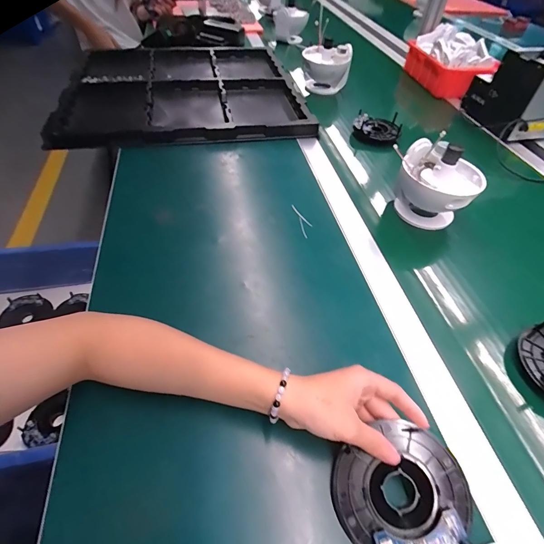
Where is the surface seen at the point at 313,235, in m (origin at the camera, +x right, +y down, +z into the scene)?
(0.062, -0.054, 0.477)

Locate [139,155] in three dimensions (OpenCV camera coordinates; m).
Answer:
(-0.242, -0.213, 0.589)

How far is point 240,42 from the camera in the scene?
39.44 inches

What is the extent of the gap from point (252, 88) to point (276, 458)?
810mm

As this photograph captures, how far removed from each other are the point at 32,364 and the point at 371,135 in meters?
0.668

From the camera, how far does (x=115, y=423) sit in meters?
0.300

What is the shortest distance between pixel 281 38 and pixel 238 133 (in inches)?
24.47

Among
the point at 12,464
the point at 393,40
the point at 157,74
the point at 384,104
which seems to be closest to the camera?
the point at 12,464

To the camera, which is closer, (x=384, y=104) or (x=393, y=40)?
(x=384, y=104)

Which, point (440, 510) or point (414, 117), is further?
point (414, 117)

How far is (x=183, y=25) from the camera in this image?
92.5cm

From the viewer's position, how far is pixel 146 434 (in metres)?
0.300

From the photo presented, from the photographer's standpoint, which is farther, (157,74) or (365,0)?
(365,0)

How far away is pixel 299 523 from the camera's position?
0.258 metres

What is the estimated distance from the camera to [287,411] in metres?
0.266

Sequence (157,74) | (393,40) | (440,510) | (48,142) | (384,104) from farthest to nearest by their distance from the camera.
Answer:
(393,40) > (384,104) > (157,74) > (48,142) > (440,510)

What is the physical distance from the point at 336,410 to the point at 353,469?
0.191ft

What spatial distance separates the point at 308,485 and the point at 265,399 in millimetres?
82

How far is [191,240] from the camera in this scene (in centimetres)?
47.9

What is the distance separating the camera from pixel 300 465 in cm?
28.2

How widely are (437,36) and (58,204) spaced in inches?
46.07

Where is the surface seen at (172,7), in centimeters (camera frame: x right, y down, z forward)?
(-33.6, -89.4, 108.7)

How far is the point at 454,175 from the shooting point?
469 millimetres
